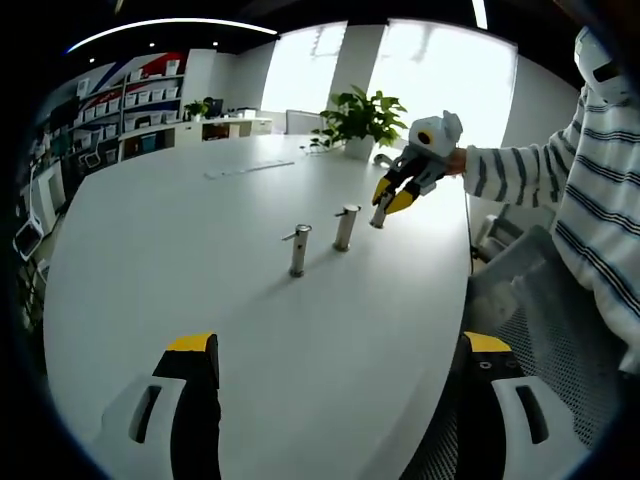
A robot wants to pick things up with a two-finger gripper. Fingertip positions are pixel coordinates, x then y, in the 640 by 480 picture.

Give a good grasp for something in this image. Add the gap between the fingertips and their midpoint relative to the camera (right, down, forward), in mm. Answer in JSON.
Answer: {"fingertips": [[281, 242], [313, 263]], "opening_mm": 48, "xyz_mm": [-40, 8, 229]}

